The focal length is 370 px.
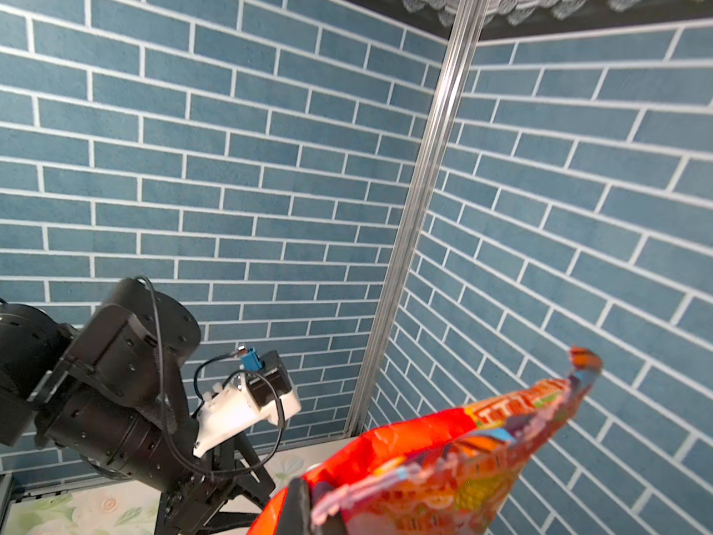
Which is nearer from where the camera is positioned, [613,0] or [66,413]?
[66,413]

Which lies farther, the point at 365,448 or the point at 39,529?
the point at 39,529

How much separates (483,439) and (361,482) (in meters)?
0.035

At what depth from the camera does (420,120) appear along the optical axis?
29.52 inches

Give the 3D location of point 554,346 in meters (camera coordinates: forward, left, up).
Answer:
(0.572, -0.273, -0.106)

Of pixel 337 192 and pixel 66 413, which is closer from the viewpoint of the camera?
pixel 66 413

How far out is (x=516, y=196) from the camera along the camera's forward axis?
63.0cm

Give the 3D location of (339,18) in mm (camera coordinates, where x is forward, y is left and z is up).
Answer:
(600, 32, 362)

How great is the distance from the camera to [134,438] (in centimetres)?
25.3

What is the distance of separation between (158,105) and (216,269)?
0.263 metres

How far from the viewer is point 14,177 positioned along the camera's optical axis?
0.452 metres

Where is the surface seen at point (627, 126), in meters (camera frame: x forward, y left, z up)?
(0.505, -0.317, 0.157)

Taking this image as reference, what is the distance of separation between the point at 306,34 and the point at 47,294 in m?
0.552

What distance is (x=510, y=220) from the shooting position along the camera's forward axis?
639mm

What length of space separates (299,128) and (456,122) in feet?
0.979

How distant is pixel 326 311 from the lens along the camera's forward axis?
32.05 inches

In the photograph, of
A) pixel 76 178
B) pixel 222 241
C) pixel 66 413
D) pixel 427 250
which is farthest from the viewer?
pixel 427 250

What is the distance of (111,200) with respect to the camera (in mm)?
522

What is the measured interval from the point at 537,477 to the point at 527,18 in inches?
25.31

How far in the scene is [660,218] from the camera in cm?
47.7

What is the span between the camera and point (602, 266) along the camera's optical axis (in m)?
0.525

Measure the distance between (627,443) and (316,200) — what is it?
54.7 cm

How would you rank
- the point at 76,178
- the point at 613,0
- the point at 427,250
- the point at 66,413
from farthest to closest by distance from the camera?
1. the point at 427,250
2. the point at 613,0
3. the point at 76,178
4. the point at 66,413
